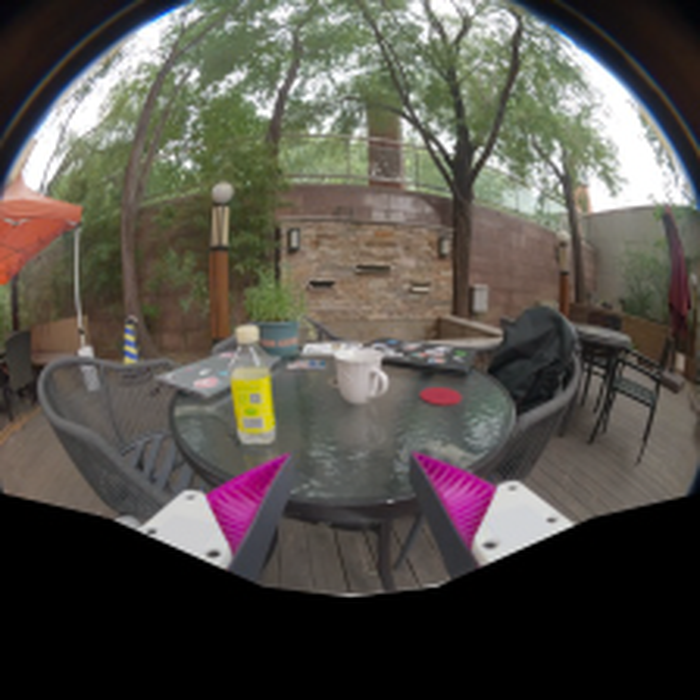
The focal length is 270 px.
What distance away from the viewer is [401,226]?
371.7 centimetres

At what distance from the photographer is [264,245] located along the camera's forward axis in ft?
11.090

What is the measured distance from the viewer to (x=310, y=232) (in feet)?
11.774

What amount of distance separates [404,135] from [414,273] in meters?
2.300

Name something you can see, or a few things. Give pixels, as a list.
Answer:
- bench (351,445)

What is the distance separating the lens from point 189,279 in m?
3.269

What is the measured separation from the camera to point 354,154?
3.227m

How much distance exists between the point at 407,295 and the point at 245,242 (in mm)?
2474

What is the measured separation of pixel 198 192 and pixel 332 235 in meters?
2.119

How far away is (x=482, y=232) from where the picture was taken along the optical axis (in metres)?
3.675

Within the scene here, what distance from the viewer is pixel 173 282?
10.626 feet

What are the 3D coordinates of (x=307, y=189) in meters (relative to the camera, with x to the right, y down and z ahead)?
(-0.624, -2.264, 3.373)

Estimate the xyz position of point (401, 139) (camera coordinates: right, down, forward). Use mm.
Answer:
(770, -3238, 3229)

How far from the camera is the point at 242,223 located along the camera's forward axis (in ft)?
10.557

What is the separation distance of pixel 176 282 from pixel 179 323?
602 millimetres
